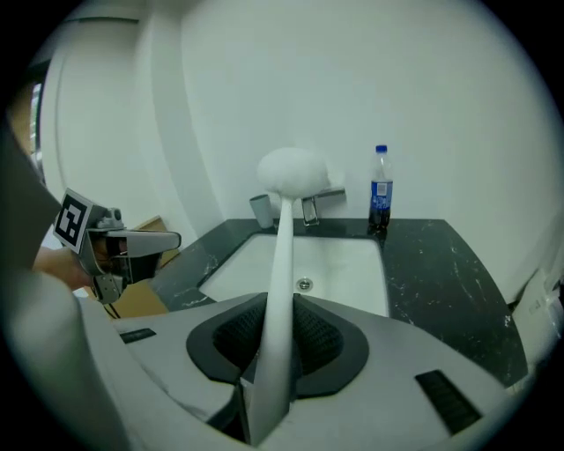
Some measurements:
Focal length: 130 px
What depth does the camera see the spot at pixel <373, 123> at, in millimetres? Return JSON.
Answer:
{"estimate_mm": 337}
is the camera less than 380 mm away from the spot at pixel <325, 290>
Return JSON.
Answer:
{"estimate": true}
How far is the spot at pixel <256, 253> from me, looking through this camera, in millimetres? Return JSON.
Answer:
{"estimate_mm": 458}
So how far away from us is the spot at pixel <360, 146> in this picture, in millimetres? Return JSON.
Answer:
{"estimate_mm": 394}
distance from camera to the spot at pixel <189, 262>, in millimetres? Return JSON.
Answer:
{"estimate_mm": 462}
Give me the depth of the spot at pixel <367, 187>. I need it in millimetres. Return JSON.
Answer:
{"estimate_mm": 450}
